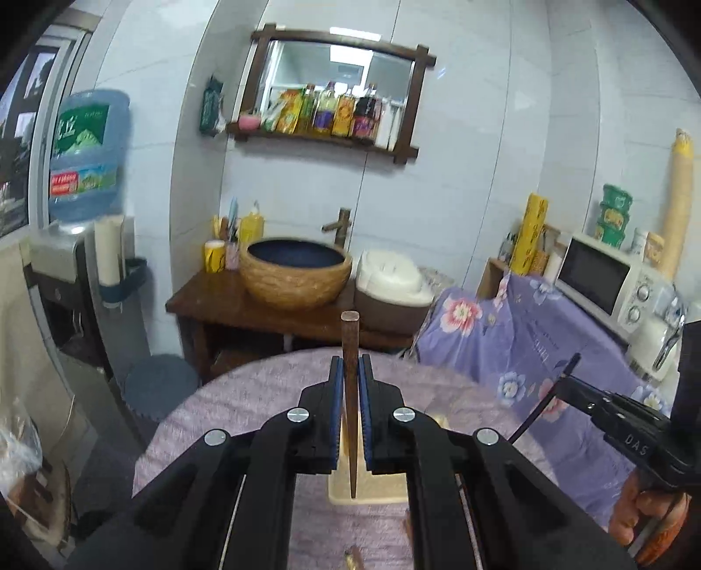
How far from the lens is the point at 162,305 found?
30.43 inches

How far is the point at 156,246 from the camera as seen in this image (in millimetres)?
686

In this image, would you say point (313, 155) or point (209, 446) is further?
point (313, 155)

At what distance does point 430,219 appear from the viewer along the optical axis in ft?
3.693

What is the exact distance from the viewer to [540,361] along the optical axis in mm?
756

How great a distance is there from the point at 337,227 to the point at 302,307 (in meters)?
0.372

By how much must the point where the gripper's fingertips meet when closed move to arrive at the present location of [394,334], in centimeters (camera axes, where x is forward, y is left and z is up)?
(66.2, -12.9, -8.5)

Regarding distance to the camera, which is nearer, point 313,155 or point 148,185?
point 148,185

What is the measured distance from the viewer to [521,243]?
0.981 m

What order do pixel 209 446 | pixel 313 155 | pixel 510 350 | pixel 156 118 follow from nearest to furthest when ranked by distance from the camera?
pixel 209 446
pixel 156 118
pixel 510 350
pixel 313 155

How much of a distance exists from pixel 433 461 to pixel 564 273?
111.6cm

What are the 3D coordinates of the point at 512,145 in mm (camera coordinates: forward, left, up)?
(974, -779, 716)

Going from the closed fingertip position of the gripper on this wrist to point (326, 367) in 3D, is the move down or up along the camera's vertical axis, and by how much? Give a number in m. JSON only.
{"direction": "down", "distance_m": 0.135}

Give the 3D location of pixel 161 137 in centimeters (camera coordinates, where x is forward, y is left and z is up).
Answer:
(54.3, 56.4, 46.6)

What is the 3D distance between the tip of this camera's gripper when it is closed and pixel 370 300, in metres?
0.607

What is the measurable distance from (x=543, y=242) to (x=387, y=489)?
1.155 meters

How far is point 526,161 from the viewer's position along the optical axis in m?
1.006

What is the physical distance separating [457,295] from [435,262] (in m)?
0.397

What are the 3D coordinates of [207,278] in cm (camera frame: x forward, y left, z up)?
(90.3, 53.5, 6.1)

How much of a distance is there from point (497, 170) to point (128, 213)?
4.950 feet

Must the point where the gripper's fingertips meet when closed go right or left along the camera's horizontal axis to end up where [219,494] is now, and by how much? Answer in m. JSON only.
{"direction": "left", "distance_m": 0.034}

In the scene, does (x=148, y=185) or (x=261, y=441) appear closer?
(x=261, y=441)

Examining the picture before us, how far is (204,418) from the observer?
39.8 cm

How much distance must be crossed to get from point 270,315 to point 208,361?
323 millimetres

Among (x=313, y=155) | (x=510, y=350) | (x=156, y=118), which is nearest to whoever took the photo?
(x=156, y=118)

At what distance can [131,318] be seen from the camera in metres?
0.704

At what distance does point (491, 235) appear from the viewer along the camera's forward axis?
3.832 ft
